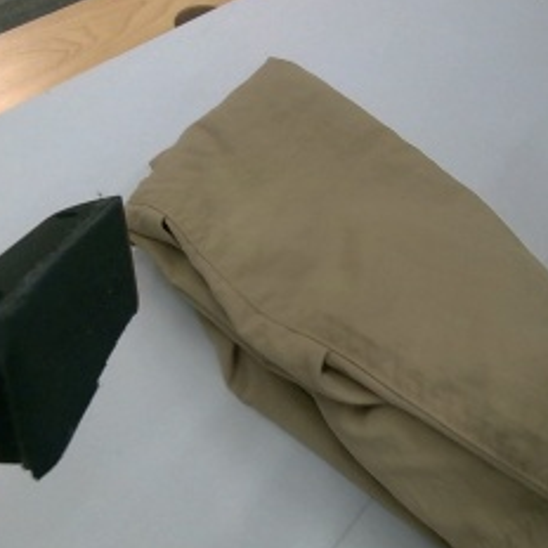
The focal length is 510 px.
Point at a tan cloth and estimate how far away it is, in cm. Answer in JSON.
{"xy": [374, 296], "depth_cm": 20.2}
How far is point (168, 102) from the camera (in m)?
0.328
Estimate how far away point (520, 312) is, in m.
0.198
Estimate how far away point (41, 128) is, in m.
0.304
